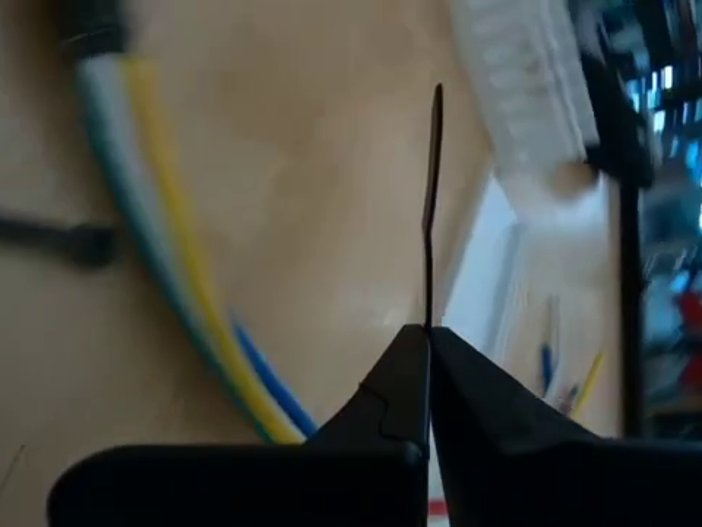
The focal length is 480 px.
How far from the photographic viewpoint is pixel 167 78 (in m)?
0.127

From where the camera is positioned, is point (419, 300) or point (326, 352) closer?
point (326, 352)

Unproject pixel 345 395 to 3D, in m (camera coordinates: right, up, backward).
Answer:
(-0.002, -0.044, -0.160)

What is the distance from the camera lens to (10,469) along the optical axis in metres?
0.088

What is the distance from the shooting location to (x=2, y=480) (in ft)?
0.284

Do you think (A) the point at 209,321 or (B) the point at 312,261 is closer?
(A) the point at 209,321

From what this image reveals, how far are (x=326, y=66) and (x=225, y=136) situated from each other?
64 millimetres

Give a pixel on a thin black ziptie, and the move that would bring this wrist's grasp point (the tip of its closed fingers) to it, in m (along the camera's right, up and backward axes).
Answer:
(430, 205), offset (0.023, 0.047, -0.119)

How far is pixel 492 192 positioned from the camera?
0.943ft

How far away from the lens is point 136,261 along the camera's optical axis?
11.2cm

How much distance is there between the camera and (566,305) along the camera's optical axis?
0.365m

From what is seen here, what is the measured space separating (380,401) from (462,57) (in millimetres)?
255

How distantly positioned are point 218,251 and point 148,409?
43 mm

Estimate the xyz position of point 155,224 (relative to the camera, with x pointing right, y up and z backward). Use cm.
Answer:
(-4.5, 0.9, -11.3)

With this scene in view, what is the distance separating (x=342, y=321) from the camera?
0.543ft

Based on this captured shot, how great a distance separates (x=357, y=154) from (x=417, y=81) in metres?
0.077

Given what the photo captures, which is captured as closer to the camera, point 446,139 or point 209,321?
point 209,321

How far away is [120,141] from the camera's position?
0.111 metres
